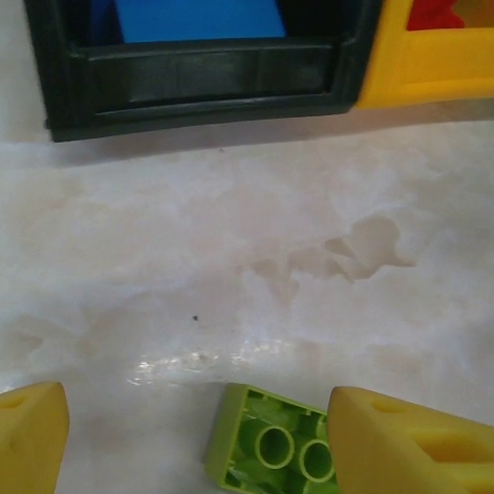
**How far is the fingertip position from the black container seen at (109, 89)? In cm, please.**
10.1

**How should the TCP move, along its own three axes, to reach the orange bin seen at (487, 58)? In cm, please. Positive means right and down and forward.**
(12.5, -7.1, 12.8)

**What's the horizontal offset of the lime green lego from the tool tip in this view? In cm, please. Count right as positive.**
2.4

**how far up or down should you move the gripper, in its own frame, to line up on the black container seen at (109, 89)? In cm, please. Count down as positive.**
-6.2

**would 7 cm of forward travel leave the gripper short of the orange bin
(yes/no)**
yes

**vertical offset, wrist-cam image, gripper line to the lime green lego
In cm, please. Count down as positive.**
4.6

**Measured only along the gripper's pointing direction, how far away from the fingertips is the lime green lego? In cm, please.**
2.3

